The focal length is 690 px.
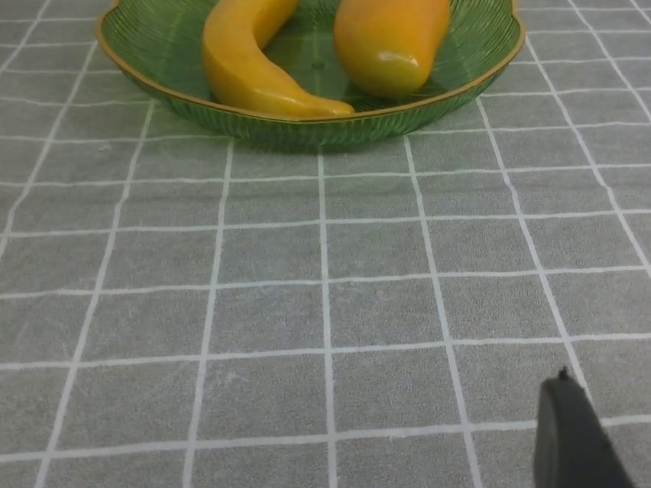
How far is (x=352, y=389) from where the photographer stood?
0.255m

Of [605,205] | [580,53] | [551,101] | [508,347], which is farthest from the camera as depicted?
[580,53]

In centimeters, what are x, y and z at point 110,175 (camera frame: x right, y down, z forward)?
(-10.8, -3.5, 36.0)

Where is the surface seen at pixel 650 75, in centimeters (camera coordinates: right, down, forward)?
(20.3, -10.5, 42.5)

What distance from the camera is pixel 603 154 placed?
0.362 m

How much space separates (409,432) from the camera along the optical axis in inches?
9.43

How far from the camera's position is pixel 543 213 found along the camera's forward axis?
0.328 metres

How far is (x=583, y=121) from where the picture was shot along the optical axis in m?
0.388

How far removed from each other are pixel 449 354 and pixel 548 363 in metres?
0.038

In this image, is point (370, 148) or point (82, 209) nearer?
point (82, 209)

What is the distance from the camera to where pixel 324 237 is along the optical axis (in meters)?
0.320

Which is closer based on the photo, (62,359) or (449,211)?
(62,359)

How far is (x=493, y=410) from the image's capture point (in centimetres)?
24.5

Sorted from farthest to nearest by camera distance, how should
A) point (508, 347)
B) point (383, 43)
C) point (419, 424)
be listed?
point (383, 43) > point (508, 347) > point (419, 424)

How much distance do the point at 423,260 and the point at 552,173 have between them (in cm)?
9.7

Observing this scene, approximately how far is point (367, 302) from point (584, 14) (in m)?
0.327

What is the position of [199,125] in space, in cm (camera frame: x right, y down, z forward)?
(-6.6, -6.2, 37.1)

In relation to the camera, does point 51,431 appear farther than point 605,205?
No

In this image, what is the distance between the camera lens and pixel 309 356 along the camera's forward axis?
0.877 feet

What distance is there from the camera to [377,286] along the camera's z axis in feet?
0.966

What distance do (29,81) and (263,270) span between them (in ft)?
0.744

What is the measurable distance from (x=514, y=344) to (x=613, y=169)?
138 millimetres

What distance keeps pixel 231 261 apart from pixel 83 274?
6.3 cm
